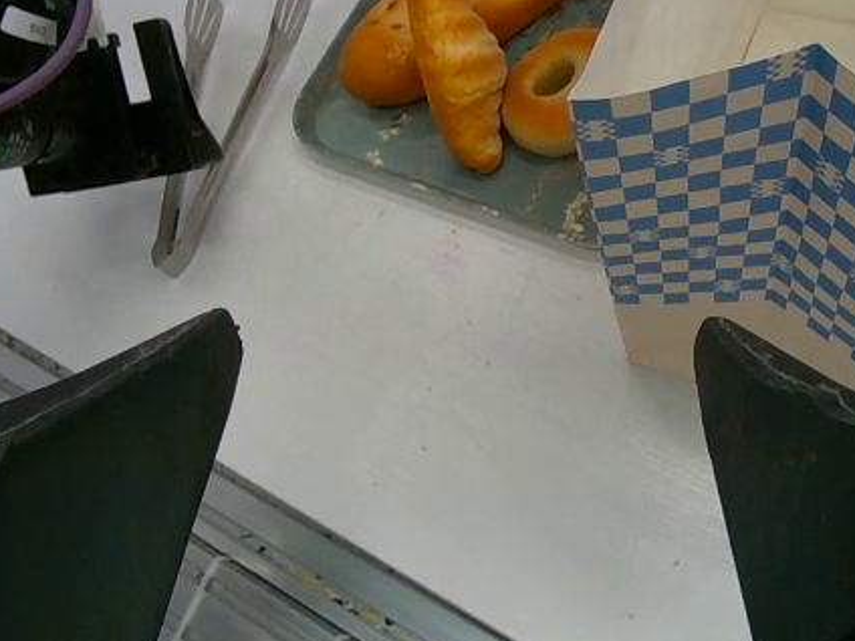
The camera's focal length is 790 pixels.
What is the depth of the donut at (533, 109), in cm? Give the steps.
True span ≈ 8.6 cm
Edge pixels: (532, 151), (557, 35)
Span in the image = √((557 - 532)² + (151 - 35)²) = 119 px
Distance = focal length · true span / span in the image = 790 · 8.6 / 119 = 57.1 cm
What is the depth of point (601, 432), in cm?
47.0
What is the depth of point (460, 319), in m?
0.53
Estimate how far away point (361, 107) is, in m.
0.62
